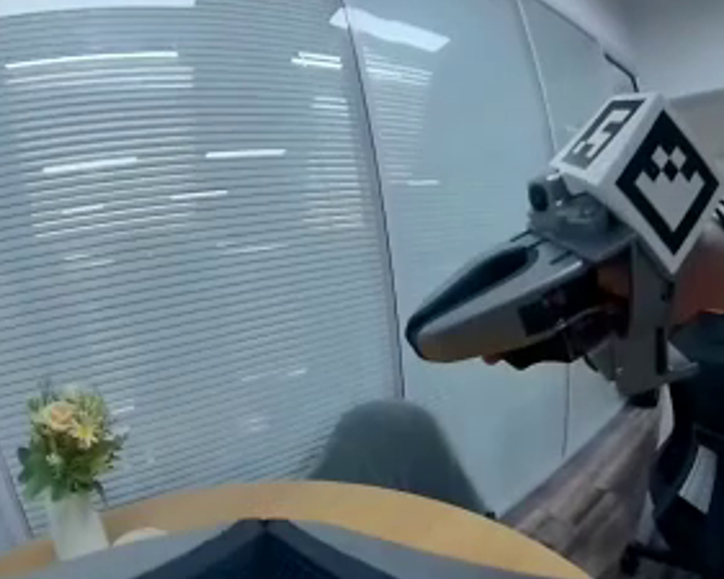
Which one's nearer, point (135, 492) or point (539, 387)? point (135, 492)
I want to know how far point (106, 37) is from the camera. Use inches. Roughly is fine. 27 in
distance camera point (274, 165)
Use inches. Roughly is fine. 36 in
Let me know the depth of point (418, 361). Use inches. Roughly is fine. 47 in
